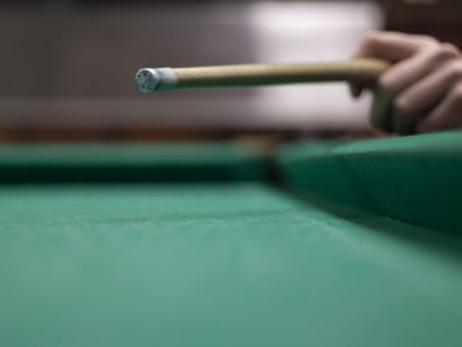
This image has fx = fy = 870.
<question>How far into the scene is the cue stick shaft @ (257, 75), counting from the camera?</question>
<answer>55.1 cm.</answer>
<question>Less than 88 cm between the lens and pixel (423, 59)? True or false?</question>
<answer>True.</answer>
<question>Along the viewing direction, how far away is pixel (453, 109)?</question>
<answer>57.3 cm.</answer>
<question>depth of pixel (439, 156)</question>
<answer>42.5 cm.</answer>
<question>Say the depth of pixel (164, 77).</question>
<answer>50.9 cm.</answer>
